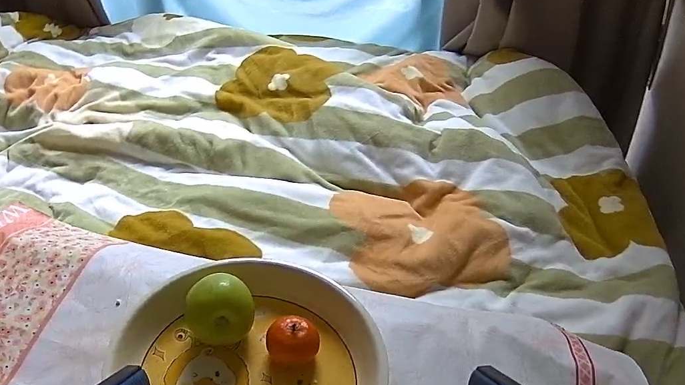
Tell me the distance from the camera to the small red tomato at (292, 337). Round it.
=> around 35 cm
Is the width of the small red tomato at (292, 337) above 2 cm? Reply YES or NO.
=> YES
